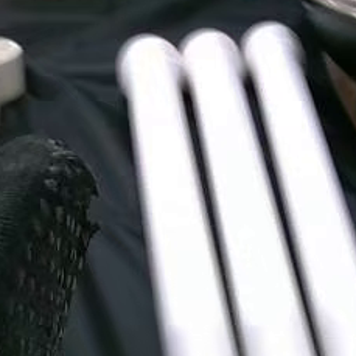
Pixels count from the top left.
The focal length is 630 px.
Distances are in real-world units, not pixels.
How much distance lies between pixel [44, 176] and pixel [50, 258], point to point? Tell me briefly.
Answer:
Around 1 cm, point to point.
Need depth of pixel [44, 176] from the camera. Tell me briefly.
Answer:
Roughly 9 cm.
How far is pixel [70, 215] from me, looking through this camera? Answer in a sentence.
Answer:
I'd estimate 9 cm.
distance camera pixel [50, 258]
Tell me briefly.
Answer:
8 cm, roughly.
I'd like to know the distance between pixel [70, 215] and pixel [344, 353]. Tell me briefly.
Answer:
Approximately 21 cm.
